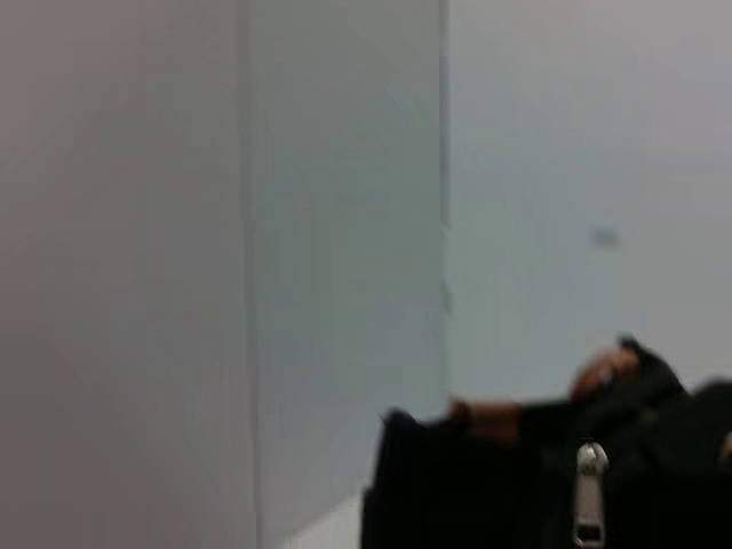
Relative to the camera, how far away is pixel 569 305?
2.916ft

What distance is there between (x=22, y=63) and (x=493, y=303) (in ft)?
2.171

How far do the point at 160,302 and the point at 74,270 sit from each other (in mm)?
77

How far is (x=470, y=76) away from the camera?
36.92 inches

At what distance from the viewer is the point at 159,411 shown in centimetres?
52.1

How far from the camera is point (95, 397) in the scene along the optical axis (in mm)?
472

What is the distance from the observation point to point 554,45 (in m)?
0.879

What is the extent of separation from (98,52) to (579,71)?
599 millimetres

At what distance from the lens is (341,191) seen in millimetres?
747

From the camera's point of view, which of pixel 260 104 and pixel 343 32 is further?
pixel 343 32

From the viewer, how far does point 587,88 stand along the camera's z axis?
0.860 meters

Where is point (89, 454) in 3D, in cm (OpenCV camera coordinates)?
(-17.9, 11.8, 46.9)

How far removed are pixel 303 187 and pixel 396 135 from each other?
215 mm

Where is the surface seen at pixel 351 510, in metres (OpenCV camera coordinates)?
(-0.007, 0.250, 0.749)

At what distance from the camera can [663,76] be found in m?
0.816

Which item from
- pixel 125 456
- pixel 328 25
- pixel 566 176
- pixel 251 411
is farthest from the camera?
pixel 566 176

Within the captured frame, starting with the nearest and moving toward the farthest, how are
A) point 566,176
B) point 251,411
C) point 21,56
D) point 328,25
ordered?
point 21,56 < point 251,411 < point 328,25 < point 566,176

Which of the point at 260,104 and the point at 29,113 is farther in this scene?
the point at 260,104

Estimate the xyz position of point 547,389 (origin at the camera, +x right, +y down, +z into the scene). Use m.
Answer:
(0.246, 0.146, 0.910)

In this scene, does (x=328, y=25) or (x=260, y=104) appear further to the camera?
(x=328, y=25)

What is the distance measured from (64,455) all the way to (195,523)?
0.464 feet

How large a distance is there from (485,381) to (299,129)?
0.456 m

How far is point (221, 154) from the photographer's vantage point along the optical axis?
0.584 metres
